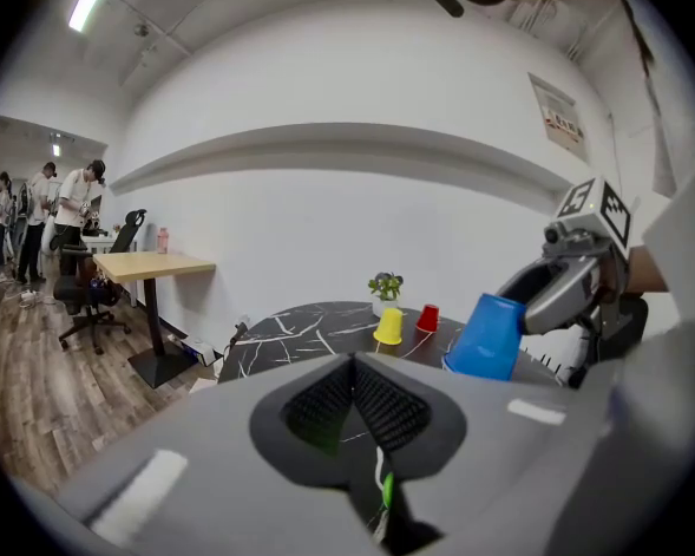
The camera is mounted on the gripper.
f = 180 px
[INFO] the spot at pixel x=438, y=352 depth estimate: 16.0 inches
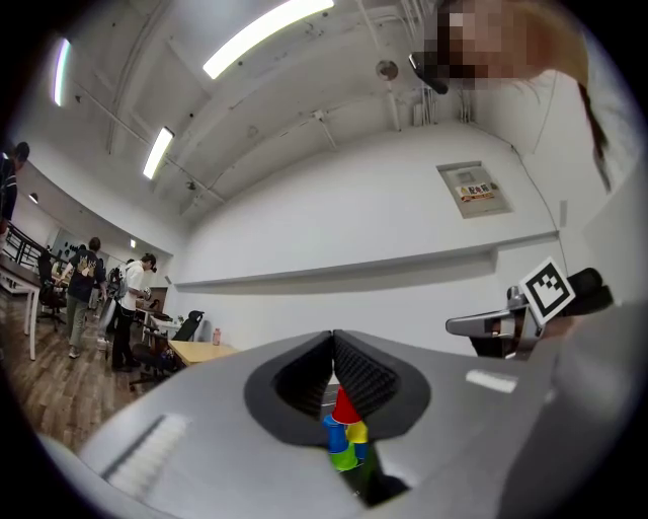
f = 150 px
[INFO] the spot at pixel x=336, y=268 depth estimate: 42.8 inches
